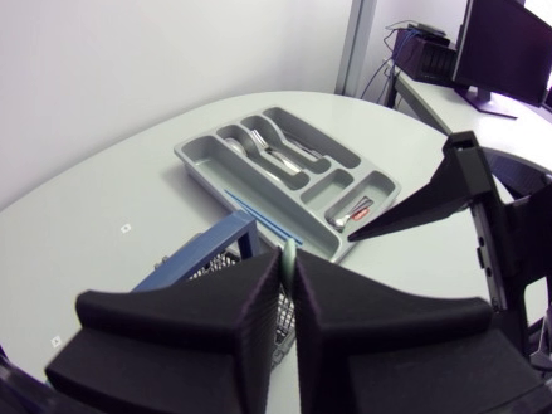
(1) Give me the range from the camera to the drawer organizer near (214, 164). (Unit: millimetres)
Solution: 571
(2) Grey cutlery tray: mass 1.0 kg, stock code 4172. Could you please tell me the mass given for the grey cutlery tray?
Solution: The mass given for the grey cutlery tray is 1.0 kg.
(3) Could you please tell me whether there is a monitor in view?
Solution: Yes, a dark monitor is visible at the upper right.
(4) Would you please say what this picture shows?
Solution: The picture shows a robot's dark gripper above a light table that holds a grey compartment tray with cutlery in it.
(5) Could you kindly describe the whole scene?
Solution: A grey cutlery tray with several compartments sits on a pale table with a rounded edge, next to a pale wall. Dark gripper fingers fill the foreground, with a blue-framed mesh object partly hidden behind them and another dark, pointed robot part to the right. In the background at the upper right, a monitor and some cables can be seen on another desk.
